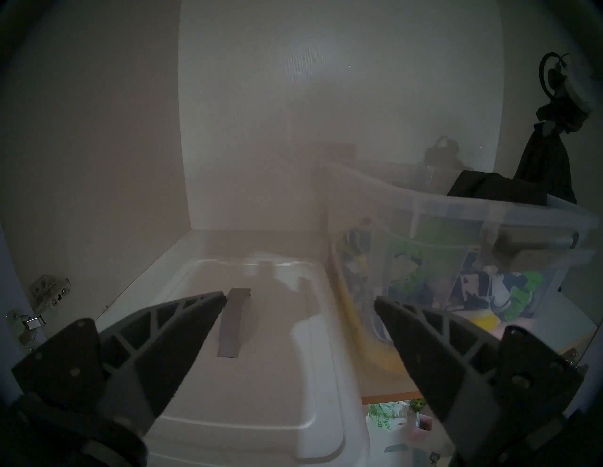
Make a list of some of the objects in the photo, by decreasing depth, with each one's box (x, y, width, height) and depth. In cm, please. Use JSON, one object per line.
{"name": "gray strip", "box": [217, 288, 34, 70], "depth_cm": 30.7}
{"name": "white plastic lid", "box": [145, 260, 208, 205], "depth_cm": 21.8}

